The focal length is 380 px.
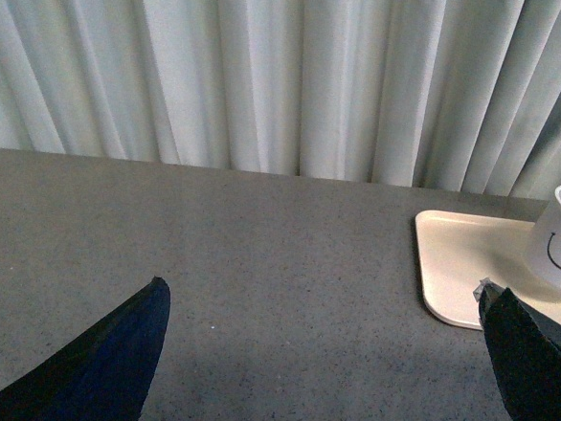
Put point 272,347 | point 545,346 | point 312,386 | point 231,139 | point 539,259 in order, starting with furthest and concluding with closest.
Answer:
1. point 231,139
2. point 539,259
3. point 272,347
4. point 312,386
5. point 545,346

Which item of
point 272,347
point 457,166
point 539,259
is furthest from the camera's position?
point 457,166

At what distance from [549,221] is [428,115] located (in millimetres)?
289

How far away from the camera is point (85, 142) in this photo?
2.457 ft

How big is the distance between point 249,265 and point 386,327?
180 mm

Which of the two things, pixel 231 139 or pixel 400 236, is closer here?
pixel 400 236

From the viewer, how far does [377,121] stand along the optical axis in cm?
65.2

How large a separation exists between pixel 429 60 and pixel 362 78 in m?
0.11

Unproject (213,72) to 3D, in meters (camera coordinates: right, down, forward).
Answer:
(-0.113, -0.232, 0.642)

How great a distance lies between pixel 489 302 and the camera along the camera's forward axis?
0.307 ft

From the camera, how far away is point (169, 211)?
0.59 metres

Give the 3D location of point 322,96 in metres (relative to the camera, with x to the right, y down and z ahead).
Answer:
(0.066, -0.182, 0.608)

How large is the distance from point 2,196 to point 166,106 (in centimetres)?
30.5

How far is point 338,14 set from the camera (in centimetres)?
53.4

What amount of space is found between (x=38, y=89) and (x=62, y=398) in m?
0.77

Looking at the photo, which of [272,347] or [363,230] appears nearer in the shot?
[272,347]

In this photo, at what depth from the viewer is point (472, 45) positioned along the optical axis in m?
0.53

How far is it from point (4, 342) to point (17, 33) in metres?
0.51

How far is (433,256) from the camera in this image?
49.7 centimetres

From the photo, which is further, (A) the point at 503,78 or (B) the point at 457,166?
(B) the point at 457,166

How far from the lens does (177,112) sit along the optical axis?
0.66 metres

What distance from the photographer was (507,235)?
0.54 m

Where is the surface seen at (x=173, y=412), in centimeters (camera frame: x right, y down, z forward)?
(-8.8, 16.7, 31.4)
